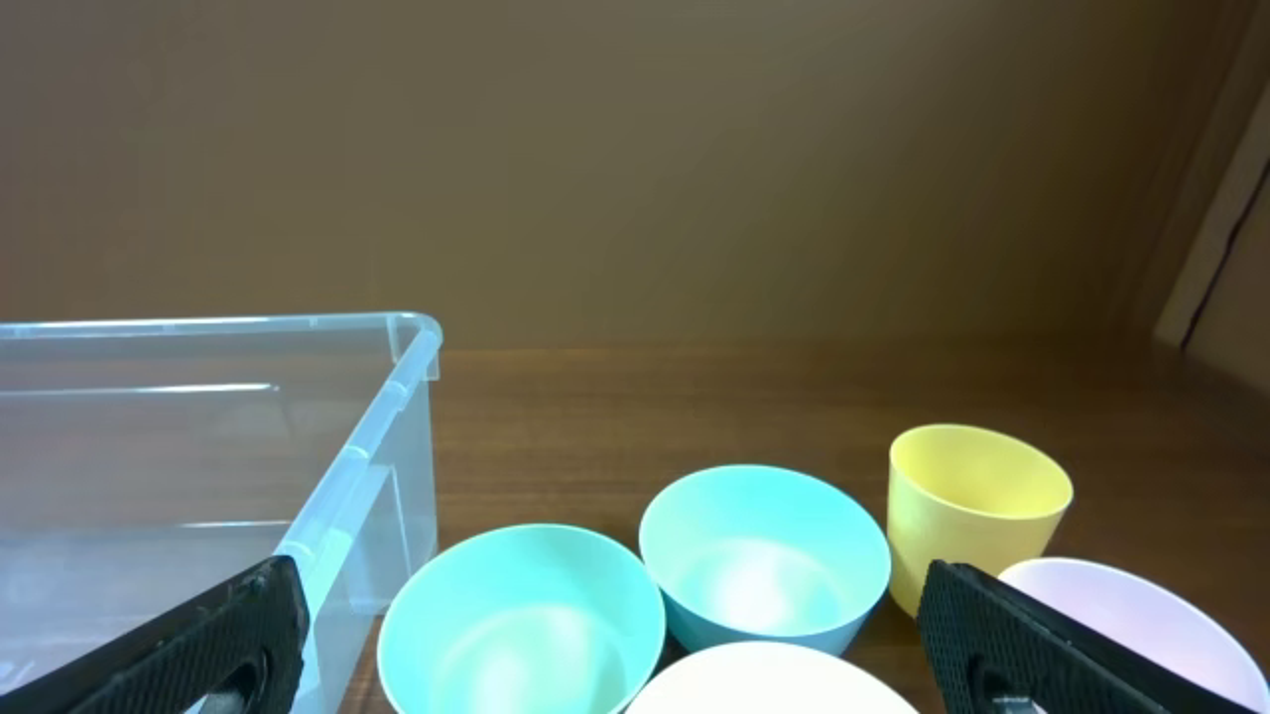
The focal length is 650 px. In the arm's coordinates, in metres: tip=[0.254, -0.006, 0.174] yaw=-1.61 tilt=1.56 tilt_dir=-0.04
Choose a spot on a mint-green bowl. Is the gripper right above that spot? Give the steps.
Mint-green bowl: at (522, 631)
Spot straight below the gripper: below the image
Offset right in the image ≈ -0.055 m
Offset up in the image ≈ 0.158 m
Image right, in the arm's axes = (cos(yaw), sin(yaw)) = (cos(-1.61), sin(-1.61)) = (-0.039, -0.999)
Image up, in the arm's axes = (-sin(yaw), cos(yaw)) = (0.999, -0.039)
Move = offset right × image right + offset up × image up = -0.055 × (-0.039, -0.999) + 0.158 × (0.999, -0.039) = (0.160, 0.049) m
Goal = tip + move = (0.254, -0.006) + (0.160, 0.049) = (0.414, 0.043) m
Distance to move = √(0.160² + 0.049²) = 0.167 m
Lined up (within 0.02 m)? 0.167 ≥ 0.02, so no
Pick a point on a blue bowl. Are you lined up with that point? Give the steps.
Blue bowl: at (764, 552)
Spot straight below the gripper: below the image
Offset right in the image ≈ 0.075 m
Offset up in the image ≈ 0.213 m
Image right, in the arm's axes = (cos(yaw), sin(yaw)) = (cos(-1.61), sin(-1.61)) = (-0.039, -0.999)
Image up, in the arm's axes = (-sin(yaw), cos(yaw)) = (0.999, -0.039)
Move = offset right × image right + offset up × image up = 0.075 × (-0.039, -0.999) + 0.213 × (0.999, -0.039) = (0.210, -0.083) m
Goal = tip + move = (0.254, -0.006) + (0.210, -0.083) = (0.464, -0.089) m
Distance to move = √(0.210² + (-0.083)²) = 0.226 m
Lined up (within 0.02 m)? 0.226 ≥ 0.02, so no
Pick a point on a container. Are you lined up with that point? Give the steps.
Container: at (219, 439)
Spot straight below the gripper: below the image
Offset right in the image ≈ -0.237 m
Offset up in the image ≈ 0.238 m
Image right, in the arm's axes = (cos(yaw), sin(yaw)) = (cos(-1.61), sin(-1.61)) = (-0.039, -0.999)
Image up, in the arm's axes = (-sin(yaw), cos(yaw)) = (0.999, -0.039)
Move = offset right × image right + offset up × image up = -0.237 × (-0.039, -0.999) + 0.238 × (0.999, -0.039) = (0.247, 0.227) m
Goal = tip + move = (0.254, -0.006) + (0.247, 0.227) = (0.501, 0.221) m
Distance to move = √(0.247² + 0.227²) = 0.335 m
Lined up (within 0.02 m)? 0.335 ≥ 0.02, so no
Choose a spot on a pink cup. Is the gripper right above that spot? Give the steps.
Pink cup: at (1118, 603)
Spot straight below the gripper: below the image
Offset right in the image ≈ 0.182 m
Offset up in the image ≈ 0.107 m
Image right, in the arm's axes = (cos(yaw), sin(yaw)) = (cos(-1.61), sin(-1.61)) = (-0.039, -0.999)
Image up, in the arm's axes = (-sin(yaw), cos(yaw)) = (0.999, -0.039)
Move = offset right × image right + offset up × image up = 0.182 × (-0.039, -0.999) + 0.107 × (0.999, -0.039) = (0.100, -0.186) m
Goal = tip + move = (0.254, -0.006) + (0.100, -0.186) = (0.354, -0.192) m
Distance to move = √(0.100² + (-0.186)²) = 0.211 m
Lined up (within 0.02 m)? 0.211 ≥ 0.02, so no
